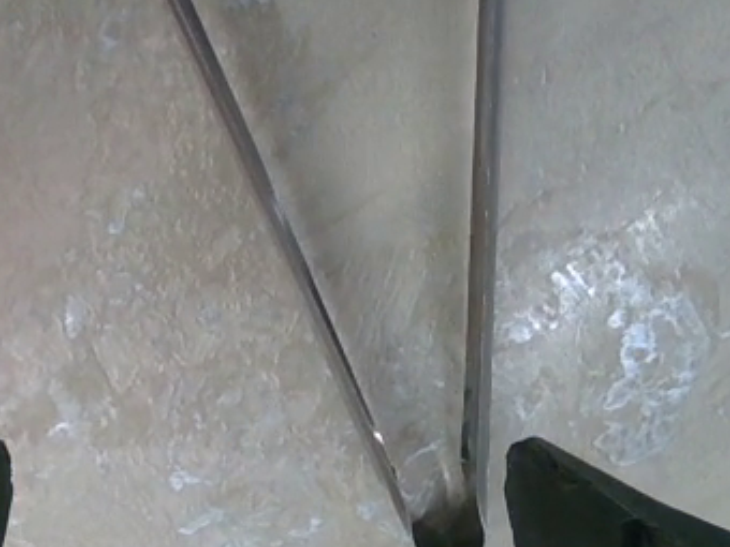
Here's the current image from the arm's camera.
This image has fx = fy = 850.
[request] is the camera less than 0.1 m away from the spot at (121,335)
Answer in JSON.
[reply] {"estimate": false}
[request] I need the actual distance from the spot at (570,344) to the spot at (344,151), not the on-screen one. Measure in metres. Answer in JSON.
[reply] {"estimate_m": 0.079}
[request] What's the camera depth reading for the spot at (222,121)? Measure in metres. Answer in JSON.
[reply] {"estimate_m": 0.210}
